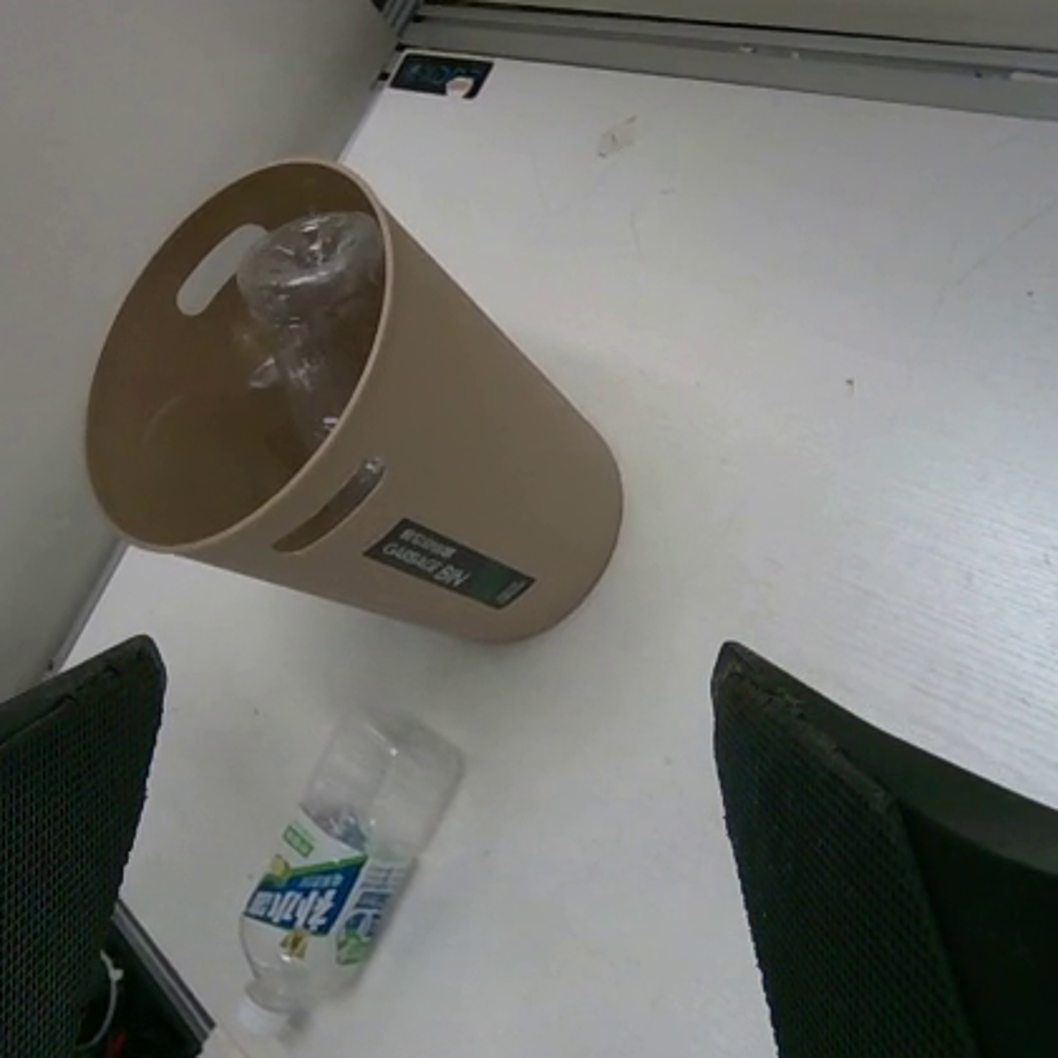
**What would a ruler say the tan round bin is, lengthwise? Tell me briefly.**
The real-world length of the tan round bin comes to approximately 11.0 inches.

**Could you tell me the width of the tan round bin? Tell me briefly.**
Side to side, the width of the tan round bin is about 6.5 inches.

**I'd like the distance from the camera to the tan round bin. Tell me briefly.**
The tan round bin appears at a camera distance of 18.7 inches.

